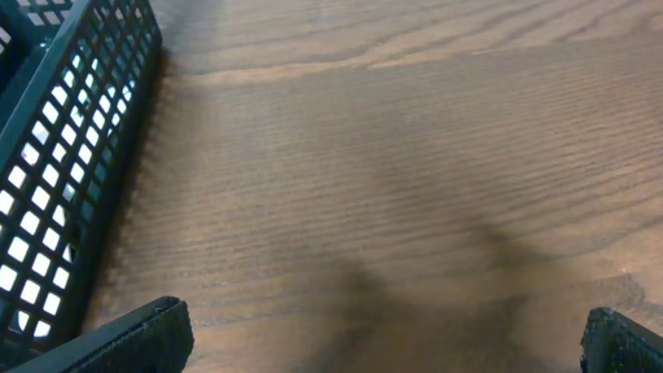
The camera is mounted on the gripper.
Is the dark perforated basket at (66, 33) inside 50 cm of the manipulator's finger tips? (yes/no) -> Yes.
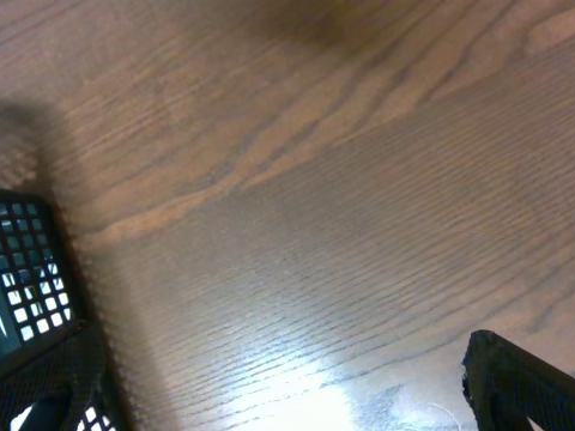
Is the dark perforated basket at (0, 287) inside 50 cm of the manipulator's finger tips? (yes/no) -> Yes.
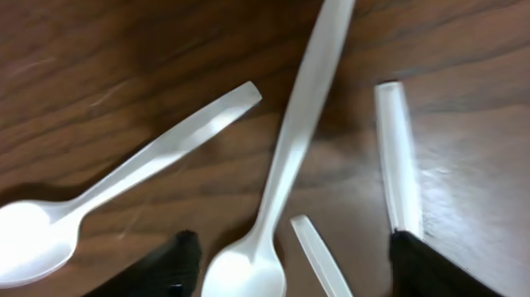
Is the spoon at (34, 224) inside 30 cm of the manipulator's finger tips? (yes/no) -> Yes.
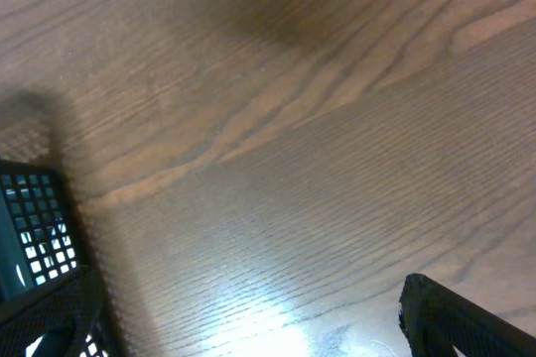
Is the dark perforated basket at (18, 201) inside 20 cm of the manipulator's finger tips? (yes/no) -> No.
